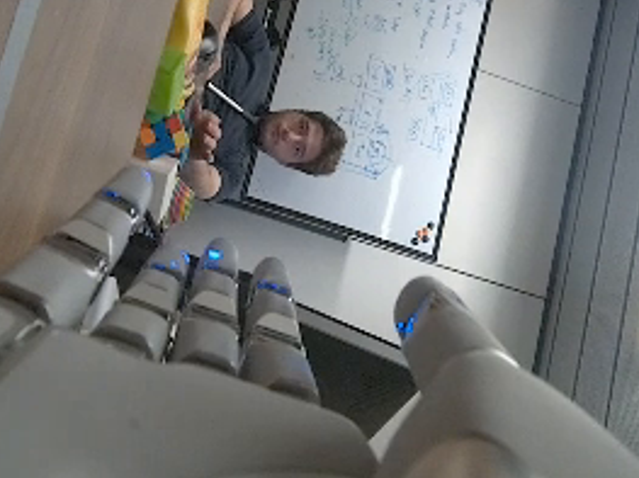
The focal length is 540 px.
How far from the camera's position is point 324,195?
2.044 meters

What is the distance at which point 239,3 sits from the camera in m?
1.488

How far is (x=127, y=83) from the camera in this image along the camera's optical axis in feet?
1.385

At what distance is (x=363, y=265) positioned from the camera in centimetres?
239.0

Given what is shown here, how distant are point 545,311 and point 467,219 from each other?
51.6cm

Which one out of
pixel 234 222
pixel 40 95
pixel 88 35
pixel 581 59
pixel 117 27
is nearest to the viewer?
pixel 40 95

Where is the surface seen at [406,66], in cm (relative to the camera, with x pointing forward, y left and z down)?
(214.9, -34.5, -63.6)

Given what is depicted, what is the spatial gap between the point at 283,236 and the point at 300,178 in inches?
15.18

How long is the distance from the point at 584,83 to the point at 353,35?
119.7 centimetres

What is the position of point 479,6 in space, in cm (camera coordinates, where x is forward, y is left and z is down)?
(223.0, -65.7, -88.9)

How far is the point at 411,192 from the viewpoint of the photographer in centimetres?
210.6

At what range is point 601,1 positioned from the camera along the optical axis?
8.550 feet

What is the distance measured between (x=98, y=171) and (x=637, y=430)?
6.417 feet

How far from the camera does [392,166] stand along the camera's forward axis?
2.102 meters

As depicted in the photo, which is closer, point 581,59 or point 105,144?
point 105,144

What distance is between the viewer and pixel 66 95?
306 millimetres

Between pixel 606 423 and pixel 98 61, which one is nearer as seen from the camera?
pixel 98 61

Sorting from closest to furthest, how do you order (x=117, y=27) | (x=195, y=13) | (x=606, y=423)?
(x=117, y=27)
(x=195, y=13)
(x=606, y=423)

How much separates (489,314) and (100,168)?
7.318 feet

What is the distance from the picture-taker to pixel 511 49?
8.251 feet

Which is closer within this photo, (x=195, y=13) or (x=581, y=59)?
(x=195, y=13)

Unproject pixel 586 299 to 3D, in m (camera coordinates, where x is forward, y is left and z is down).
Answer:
(2.195, -1.076, 0.227)

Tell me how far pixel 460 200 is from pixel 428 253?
0.444m
